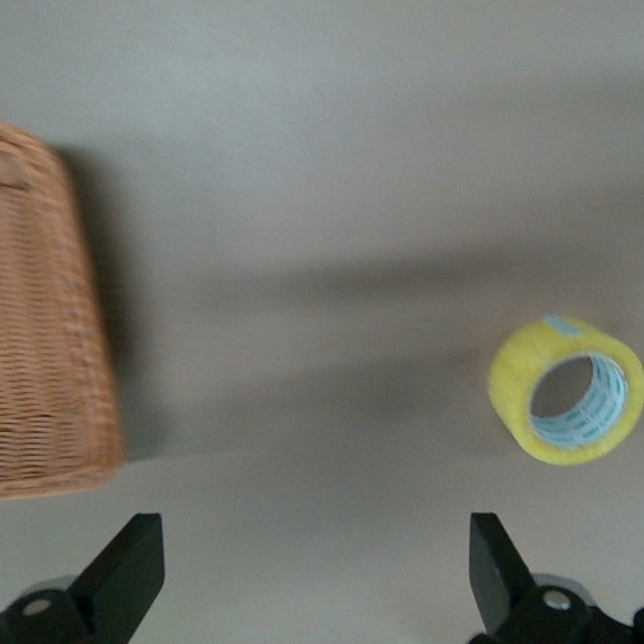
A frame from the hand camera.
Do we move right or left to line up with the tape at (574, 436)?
right

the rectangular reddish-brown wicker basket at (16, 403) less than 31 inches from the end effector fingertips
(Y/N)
Y

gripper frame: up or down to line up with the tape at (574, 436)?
down

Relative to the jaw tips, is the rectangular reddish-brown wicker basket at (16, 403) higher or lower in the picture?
higher

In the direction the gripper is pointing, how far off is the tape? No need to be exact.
10 inches

